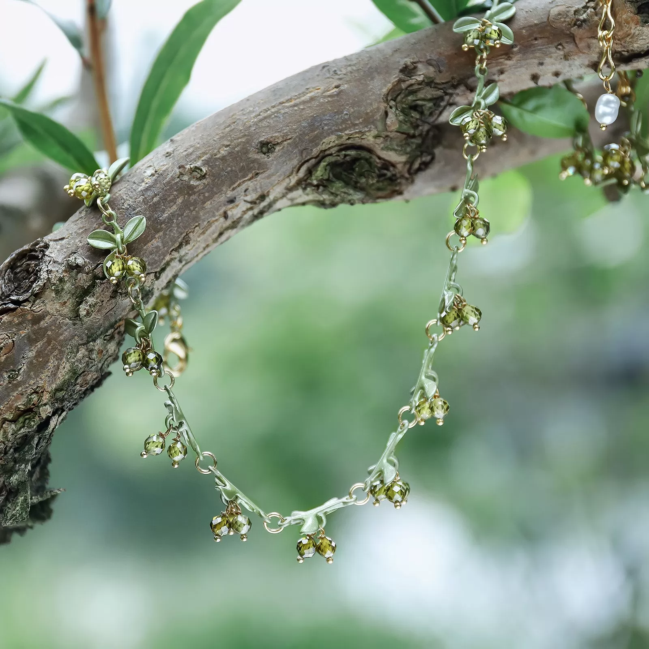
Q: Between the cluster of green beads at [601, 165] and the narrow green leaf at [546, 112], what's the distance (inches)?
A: 0.9 inches.
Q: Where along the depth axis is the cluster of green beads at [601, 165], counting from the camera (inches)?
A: 9.5 inches.
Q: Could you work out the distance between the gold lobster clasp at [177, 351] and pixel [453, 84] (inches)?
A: 4.0 inches.
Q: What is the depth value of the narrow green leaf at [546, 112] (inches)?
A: 9.0 inches.
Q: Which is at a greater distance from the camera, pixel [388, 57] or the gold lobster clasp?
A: The gold lobster clasp.
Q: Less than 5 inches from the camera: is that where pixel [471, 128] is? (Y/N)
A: N.
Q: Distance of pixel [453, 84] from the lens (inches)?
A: 8.5 inches.
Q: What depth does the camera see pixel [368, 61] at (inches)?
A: 8.5 inches.
